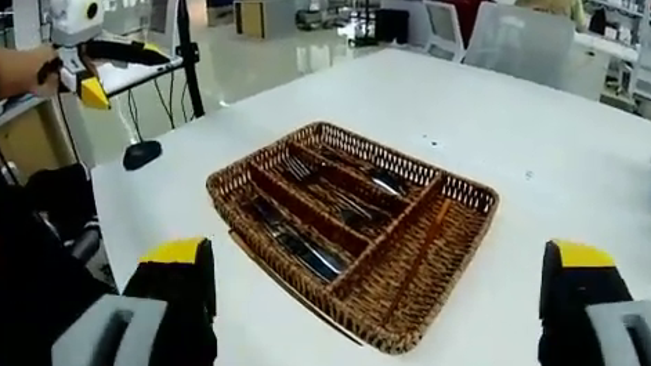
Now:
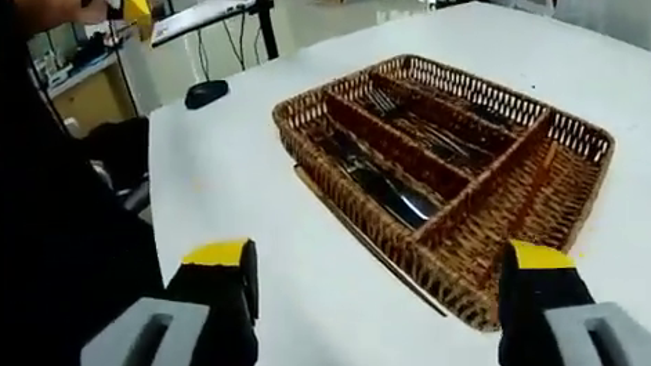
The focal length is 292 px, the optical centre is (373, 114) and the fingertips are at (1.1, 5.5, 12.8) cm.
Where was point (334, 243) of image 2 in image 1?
[267, 293]
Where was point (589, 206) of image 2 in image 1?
[473, 252]
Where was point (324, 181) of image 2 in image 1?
[255, 245]
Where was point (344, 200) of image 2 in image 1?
[273, 262]
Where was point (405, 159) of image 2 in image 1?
[319, 224]
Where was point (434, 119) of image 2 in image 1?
[342, 185]
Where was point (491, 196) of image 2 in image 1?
[389, 251]
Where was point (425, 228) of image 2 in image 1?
[337, 281]
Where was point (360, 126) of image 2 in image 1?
[280, 194]
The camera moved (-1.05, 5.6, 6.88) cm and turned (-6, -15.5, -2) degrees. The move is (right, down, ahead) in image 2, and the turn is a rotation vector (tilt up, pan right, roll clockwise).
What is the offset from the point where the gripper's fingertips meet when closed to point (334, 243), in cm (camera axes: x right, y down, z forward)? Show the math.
In image 1: (267, 293)
Lens distortion: too large to triangulate
Depth: about 24.8 cm
Right of the camera: about -3.5 cm
Down from the camera: about 11.8 cm
From the fingertips = (right, down, depth) - fingertips = (-3.5, 11.8, 24.8) - (1.1, 5.5, 12.8) = (-4.6, 6.3, 12.0) cm
If I closed now, would that point be between the fingertips? no
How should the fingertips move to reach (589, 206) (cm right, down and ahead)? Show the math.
In image 1: (473, 252)
Lens distortion: too large to triangulate
Depth: about 18.5 cm
Right of the camera: about 18.0 cm
Down from the camera: about 7.7 cm
From the fingertips = (right, down, depth) - fingertips = (18.0, 7.7, 18.5) - (1.1, 5.5, 12.8) = (16.9, 2.2, 5.7) cm
If I closed now, would that point be between the fingertips? no
